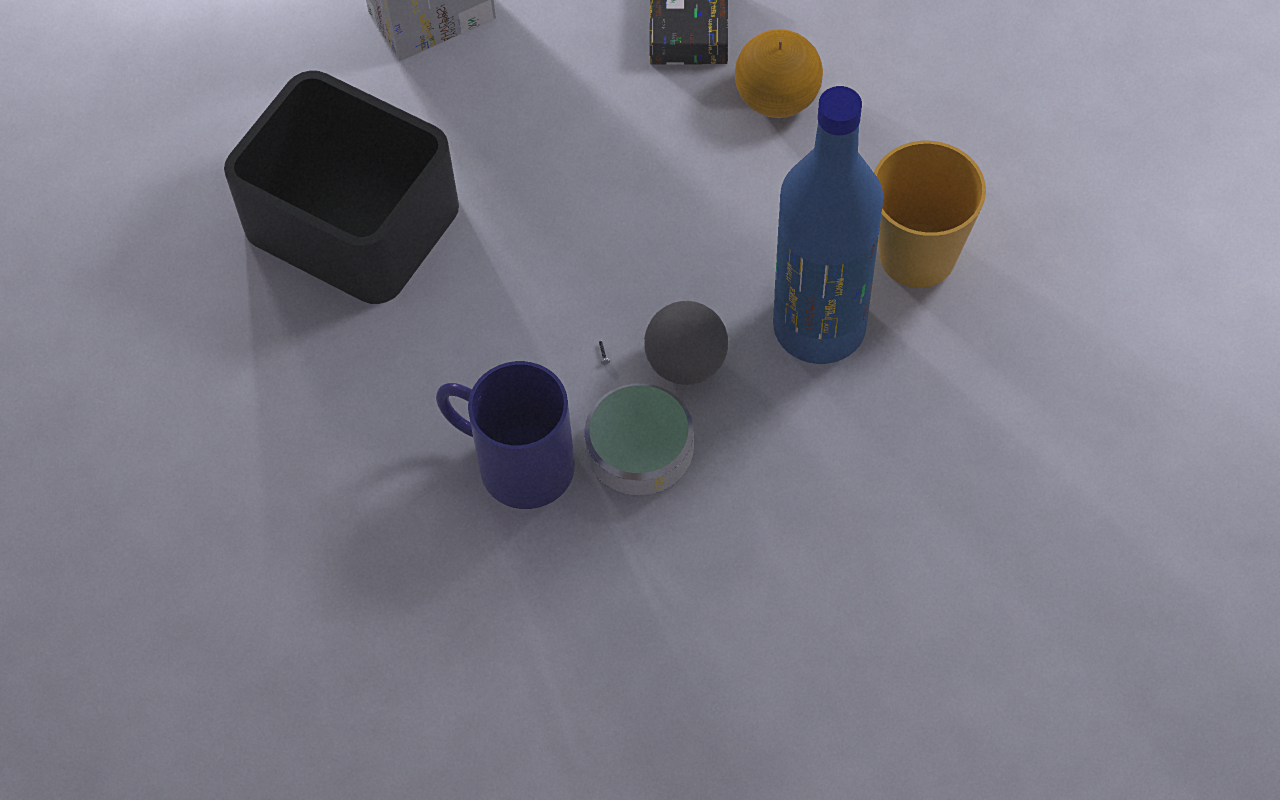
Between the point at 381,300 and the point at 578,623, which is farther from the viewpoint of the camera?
the point at 381,300

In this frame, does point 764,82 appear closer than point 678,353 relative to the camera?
No

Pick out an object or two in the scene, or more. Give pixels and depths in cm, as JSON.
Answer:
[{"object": "ball", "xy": [686, 342], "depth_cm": 171.6}, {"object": "cup", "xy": [926, 203], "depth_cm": 181.1}]

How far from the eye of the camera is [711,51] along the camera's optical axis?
1903 mm

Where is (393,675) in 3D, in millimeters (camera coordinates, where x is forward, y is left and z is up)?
(1657, 185, -207)

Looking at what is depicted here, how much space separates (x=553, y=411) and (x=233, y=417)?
264 mm

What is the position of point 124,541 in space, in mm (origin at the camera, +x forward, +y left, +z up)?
(1716, 401, -110)

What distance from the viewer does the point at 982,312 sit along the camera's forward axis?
1795 mm

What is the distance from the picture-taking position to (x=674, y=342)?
1717 mm

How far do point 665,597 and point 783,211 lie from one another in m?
0.307

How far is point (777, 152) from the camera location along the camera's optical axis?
6.149ft

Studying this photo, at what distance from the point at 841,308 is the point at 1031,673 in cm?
31.2

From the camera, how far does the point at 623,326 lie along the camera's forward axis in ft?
5.895

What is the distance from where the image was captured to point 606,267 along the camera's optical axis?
182.4cm

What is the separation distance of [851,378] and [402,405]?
0.360 meters

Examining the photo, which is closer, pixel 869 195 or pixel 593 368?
pixel 869 195

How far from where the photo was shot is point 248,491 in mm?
1734

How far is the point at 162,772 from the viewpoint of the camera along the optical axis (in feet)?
5.333
